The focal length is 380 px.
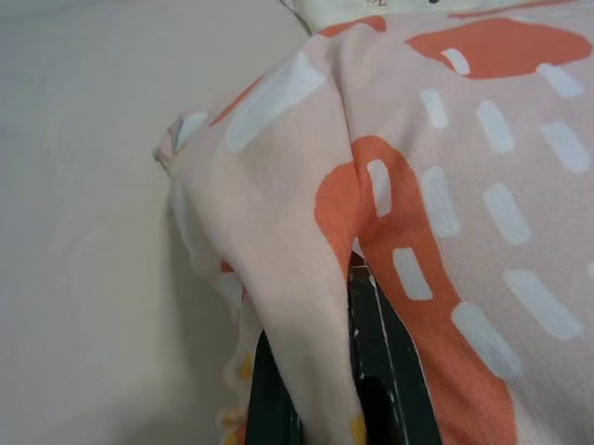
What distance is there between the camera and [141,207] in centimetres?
44.5

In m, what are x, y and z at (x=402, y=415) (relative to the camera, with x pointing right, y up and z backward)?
(0.017, -0.031, -0.060)

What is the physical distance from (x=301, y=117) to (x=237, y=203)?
37 mm

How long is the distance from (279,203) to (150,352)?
0.329 metres

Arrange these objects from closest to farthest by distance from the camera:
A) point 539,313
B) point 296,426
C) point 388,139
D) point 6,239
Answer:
point 296,426 < point 539,313 < point 388,139 < point 6,239

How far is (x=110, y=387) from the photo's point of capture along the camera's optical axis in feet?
1.137

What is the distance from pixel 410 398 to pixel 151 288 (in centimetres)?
37.4

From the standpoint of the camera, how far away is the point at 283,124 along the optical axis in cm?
11.1

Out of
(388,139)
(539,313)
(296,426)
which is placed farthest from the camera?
(388,139)

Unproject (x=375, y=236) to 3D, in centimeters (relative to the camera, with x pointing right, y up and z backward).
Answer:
(2.0, -0.4, -10.0)

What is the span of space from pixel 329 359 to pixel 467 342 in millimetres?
37

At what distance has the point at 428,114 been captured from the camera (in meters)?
0.109

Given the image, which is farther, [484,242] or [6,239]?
[6,239]

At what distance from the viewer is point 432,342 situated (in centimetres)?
8.7

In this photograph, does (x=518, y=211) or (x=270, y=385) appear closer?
(x=270, y=385)

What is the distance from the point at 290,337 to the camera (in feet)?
0.232

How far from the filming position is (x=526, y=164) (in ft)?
0.318

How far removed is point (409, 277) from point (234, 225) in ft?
0.148

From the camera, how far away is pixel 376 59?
130 mm

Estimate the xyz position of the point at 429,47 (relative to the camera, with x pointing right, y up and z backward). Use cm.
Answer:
(4.6, 6.2, -13.3)

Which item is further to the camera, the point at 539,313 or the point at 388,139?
the point at 388,139

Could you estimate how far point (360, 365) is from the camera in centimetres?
6.6

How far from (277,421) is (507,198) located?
0.075m
